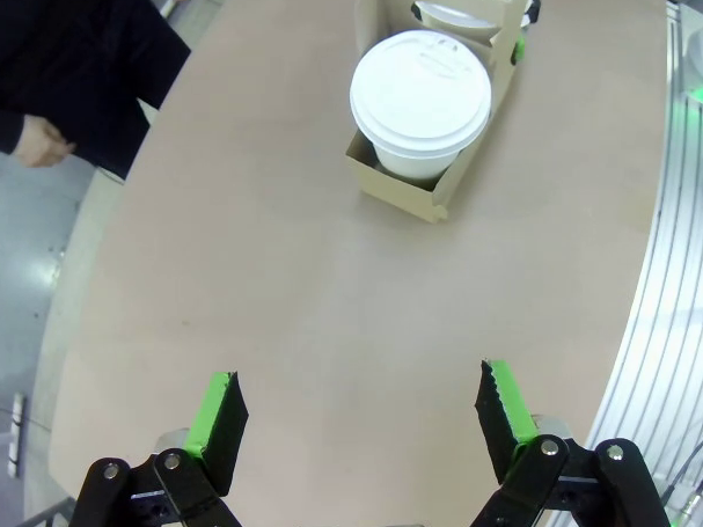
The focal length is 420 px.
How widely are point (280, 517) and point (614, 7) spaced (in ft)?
2.44

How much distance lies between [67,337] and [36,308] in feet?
0.91

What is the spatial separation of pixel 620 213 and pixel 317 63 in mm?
378

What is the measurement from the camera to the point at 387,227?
413mm

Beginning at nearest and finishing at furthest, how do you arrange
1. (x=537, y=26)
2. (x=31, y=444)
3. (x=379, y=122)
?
(x=379, y=122) < (x=537, y=26) < (x=31, y=444)

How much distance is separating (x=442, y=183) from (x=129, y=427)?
44.3 cm

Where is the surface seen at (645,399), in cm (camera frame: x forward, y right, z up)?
(45.4, 40.2, -18.5)

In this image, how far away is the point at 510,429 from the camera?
0.10 metres

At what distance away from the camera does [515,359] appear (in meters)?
0.37

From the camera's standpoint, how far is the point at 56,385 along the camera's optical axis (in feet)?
4.91

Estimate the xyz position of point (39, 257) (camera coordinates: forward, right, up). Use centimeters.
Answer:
(161.0, -147.9, 3.0)

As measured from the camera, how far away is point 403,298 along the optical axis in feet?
1.31

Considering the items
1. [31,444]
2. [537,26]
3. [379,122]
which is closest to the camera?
[379,122]

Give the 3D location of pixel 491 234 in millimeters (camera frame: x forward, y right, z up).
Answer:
(393, 136, 28)

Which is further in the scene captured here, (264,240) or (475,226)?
(264,240)

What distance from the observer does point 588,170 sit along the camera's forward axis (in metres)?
0.38

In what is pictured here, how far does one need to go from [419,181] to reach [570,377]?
236mm

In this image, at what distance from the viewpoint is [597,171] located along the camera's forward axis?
38.1cm

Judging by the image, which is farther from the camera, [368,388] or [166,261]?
[166,261]

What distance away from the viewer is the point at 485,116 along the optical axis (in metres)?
0.25

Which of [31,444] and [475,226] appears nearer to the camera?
[475,226]

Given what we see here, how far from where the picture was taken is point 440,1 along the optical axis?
0.23 metres

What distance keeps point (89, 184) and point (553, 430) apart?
1986mm
